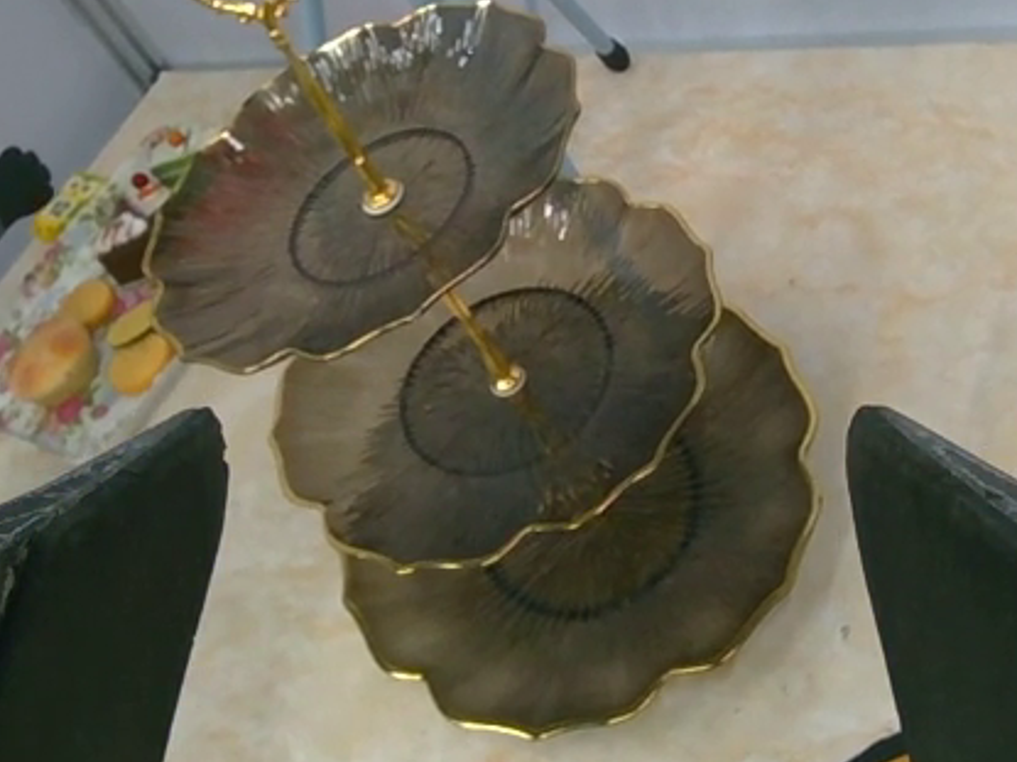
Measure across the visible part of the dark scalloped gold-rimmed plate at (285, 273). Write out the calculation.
Physical span ≈ 16.6 cm
Edge pixels: (169, 334), (543, 41)
Span in the image = √((543 − 169)² + (334 − 41)²) = 475 px
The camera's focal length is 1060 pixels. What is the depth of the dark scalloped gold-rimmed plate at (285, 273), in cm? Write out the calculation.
Depth = focal length × physical span ÷ span in the image = 1060 × 16.6 ÷ 475 = 37.0 cm
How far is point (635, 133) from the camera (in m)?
0.732
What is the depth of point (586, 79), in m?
0.788
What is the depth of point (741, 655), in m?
0.481
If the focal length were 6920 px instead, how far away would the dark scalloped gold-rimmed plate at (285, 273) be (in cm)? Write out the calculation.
Depth = focal length × physical span ÷ span in the image = 6920 × 16.6 ÷ 475 = 241.8 cm
